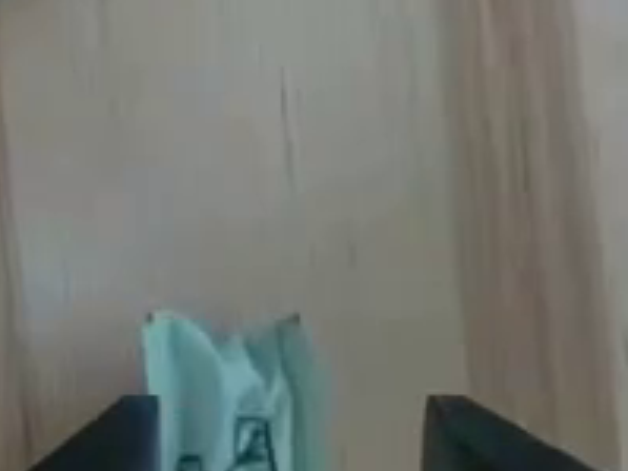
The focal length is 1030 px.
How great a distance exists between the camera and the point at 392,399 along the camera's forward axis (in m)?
0.13

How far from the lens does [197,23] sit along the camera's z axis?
13.4cm

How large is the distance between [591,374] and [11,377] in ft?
0.24

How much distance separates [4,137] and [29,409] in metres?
0.04

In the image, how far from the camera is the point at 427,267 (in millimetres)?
135

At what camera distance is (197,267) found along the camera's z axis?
132 mm

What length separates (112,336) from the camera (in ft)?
0.43

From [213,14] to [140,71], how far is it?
0.039ft

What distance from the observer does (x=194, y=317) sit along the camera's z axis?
131mm

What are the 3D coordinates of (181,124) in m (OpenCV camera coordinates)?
(-0.017, -0.014, 0.133)

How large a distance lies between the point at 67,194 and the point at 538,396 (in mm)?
66

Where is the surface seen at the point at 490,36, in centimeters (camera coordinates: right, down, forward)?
(2.2, -2.6, 13.8)

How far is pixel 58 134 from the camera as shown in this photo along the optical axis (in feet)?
0.43

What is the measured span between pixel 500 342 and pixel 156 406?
0.05 metres

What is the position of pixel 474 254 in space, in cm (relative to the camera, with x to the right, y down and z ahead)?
(2.0, 0.3, 13.6)

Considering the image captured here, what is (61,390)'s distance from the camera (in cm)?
12.9

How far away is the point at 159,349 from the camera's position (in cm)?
12.7

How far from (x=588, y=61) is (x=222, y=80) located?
0.157 feet
